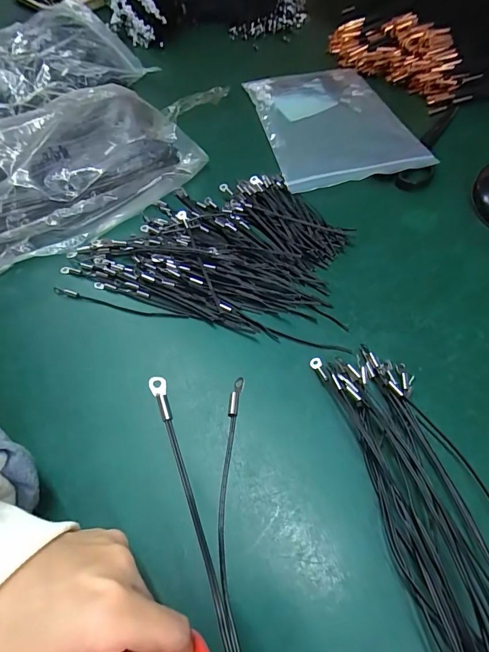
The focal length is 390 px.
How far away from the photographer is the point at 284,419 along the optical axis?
10.84 inches

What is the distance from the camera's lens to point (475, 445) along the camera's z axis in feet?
0.834

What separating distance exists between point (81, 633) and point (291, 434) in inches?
6.31

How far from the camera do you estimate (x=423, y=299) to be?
31.9cm

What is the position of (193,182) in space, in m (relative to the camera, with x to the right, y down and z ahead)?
(-0.057, -0.158, 0.427)

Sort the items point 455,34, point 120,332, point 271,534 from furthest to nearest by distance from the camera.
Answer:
point 455,34
point 120,332
point 271,534

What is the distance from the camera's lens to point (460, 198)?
14.99 inches

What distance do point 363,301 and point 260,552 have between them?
0.664ft

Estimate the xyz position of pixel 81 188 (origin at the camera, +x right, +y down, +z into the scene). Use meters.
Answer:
(-0.158, -0.133, 0.373)

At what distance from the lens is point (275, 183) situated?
1.320 ft

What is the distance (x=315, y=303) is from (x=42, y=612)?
254mm

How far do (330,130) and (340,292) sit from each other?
9.45 inches

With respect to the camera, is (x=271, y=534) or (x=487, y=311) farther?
(x=487, y=311)

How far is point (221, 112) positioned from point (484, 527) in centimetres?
50.4

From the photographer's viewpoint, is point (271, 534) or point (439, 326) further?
point (439, 326)

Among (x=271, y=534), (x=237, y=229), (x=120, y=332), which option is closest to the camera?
(x=271, y=534)

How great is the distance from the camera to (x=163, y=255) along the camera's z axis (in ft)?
1.171

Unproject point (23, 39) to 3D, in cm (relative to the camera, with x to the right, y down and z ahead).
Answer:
(-29.8, -38.5, 52.1)

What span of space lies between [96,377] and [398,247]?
0.939ft

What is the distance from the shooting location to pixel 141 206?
402 millimetres

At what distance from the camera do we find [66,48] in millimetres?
517

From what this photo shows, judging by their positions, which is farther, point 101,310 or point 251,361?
point 101,310

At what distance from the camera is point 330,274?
341 millimetres
